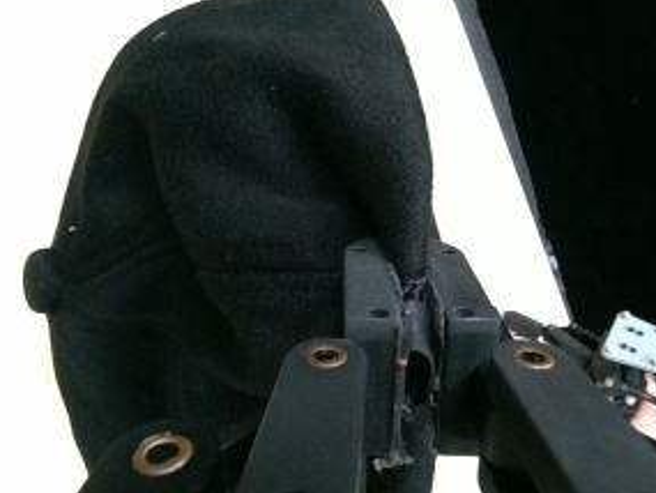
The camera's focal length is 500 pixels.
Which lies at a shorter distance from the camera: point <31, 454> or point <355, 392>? point <355, 392>
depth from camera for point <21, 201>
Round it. 37 cm
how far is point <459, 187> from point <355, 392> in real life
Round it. 55 cm
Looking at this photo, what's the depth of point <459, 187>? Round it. 58 cm
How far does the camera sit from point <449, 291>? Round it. 9 cm
